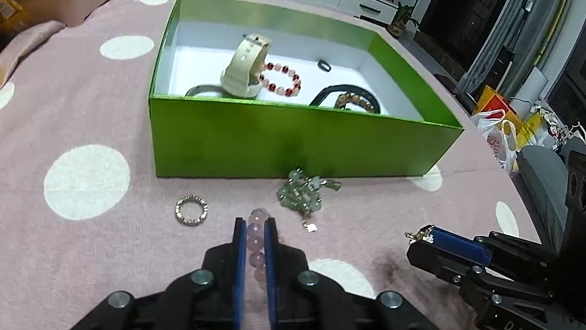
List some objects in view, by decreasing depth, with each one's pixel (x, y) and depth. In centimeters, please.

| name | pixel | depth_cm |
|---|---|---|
| potted plant | [398, 28] | 214.3 |
| brown bead bracelet | [343, 99] | 29.8 |
| red bead bracelet | [293, 91] | 29.0 |
| black ring | [367, 95] | 22.8 |

